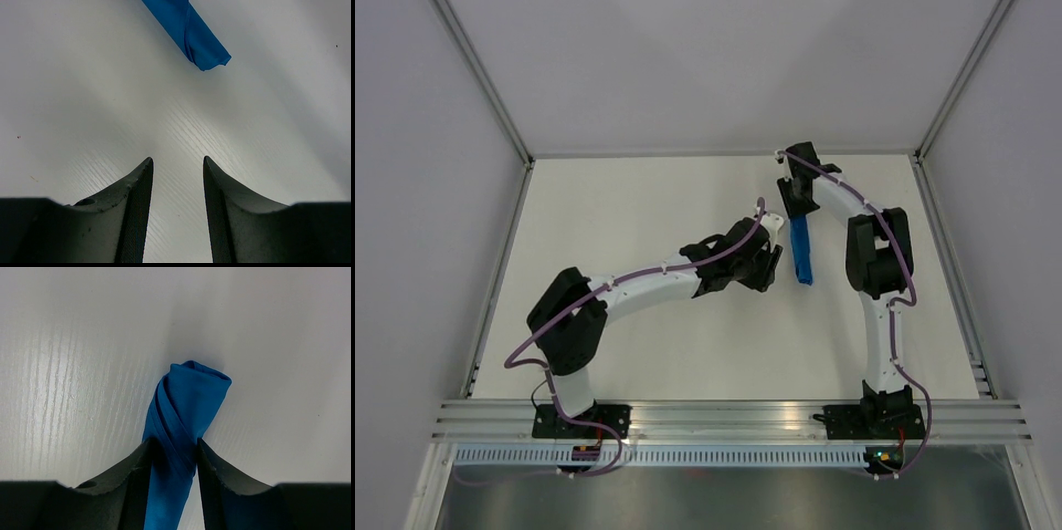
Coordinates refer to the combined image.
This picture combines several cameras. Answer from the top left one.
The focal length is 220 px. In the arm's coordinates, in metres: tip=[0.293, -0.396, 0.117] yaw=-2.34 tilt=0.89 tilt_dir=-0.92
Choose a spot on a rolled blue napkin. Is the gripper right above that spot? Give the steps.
Rolled blue napkin: at (189, 33)
Going straight down, the gripper lands at: (161, 147)
Gap right in the image ≈ 0.023 m
Gap up in the image ≈ 0.117 m
Image right, in the arm's axes = (cos(yaw), sin(yaw)) = (cos(-2.34), sin(-2.34)) = (-0.696, -0.718)
Image up, in the arm's axes = (-sin(yaw), cos(yaw)) = (0.718, -0.696)
Move = gap right × image right + gap up × image up = 0.023 × (-0.696, -0.718) + 0.117 × (0.718, -0.696) = (0.068, -0.098) m
Target = tip + move = (0.293, -0.396) + (0.068, -0.098) = (0.361, -0.494) m
Length of the move = √(0.068² + (-0.098)²) = 0.119 m
Lined up (within 0.02 m)? 0.119 ≥ 0.02, so no
